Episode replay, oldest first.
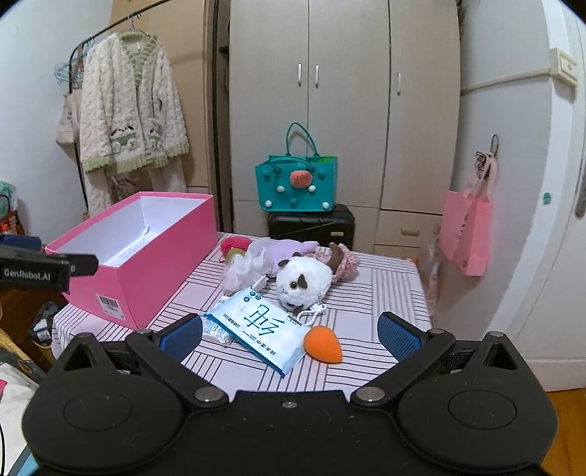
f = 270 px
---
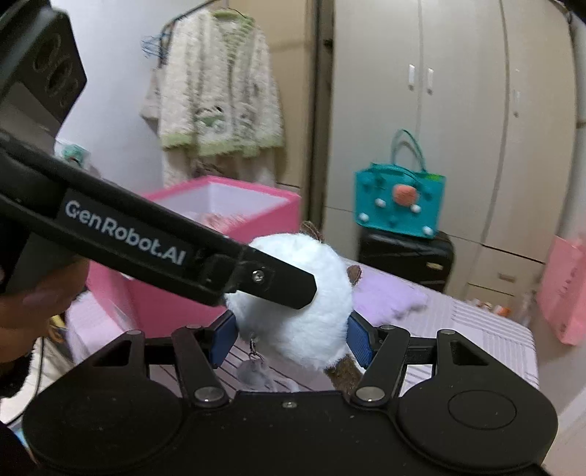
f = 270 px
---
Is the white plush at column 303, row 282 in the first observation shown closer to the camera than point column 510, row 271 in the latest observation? yes
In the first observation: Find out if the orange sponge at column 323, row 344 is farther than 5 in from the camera yes
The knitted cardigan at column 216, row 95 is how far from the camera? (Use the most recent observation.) approx. 34.6 in
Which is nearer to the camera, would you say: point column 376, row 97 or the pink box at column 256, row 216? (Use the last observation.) the pink box at column 256, row 216
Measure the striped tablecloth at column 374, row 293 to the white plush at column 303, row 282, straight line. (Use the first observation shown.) approx. 5.7 in
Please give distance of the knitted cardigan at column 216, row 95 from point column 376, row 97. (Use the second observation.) approx. 23.8 in
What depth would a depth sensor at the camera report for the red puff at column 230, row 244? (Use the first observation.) approx. 19.5 in
